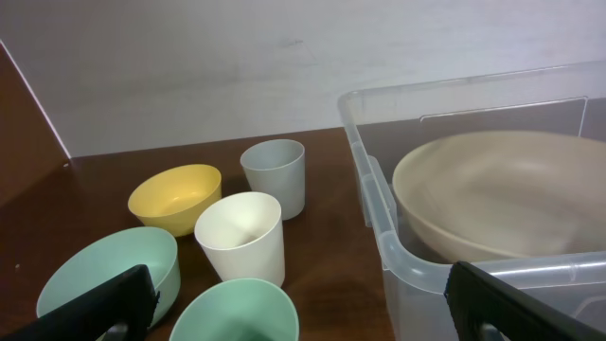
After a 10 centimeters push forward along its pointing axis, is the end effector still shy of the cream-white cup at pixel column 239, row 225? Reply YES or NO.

YES.

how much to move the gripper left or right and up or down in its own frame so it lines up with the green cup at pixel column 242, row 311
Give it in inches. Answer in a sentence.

To center the green cup at pixel column 242, row 311 on the tool axis, the gripper moves 1.7 inches to the left and 4.4 inches down.

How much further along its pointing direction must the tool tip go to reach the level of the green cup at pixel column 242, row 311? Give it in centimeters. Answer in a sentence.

Measured along the approach axis, the fingertips are short of the green cup at pixel column 242, row 311 by 7.9 centimeters.

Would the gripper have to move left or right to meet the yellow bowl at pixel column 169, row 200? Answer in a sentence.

From the hand's current position, the yellow bowl at pixel column 169, row 200 is to the left.

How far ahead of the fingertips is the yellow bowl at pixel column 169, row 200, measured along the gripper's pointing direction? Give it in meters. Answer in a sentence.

The fingertips would come level with the yellow bowl at pixel column 169, row 200 after a forward move of 0.309 meters.

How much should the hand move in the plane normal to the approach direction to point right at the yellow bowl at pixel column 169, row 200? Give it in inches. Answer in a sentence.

The in-plane displacement from the gripper axis to the yellow bowl at pixel column 169, row 200 amounts to 7.7 inches to the left and 6.4 inches down.

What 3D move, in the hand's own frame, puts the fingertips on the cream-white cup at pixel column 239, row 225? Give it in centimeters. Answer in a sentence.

The fingertips will meet the cream-white cup at pixel column 239, row 225 after a gripper-frame move of 6.5 centimeters to the left, 11.3 centimeters down and 18.3 centimeters forward.

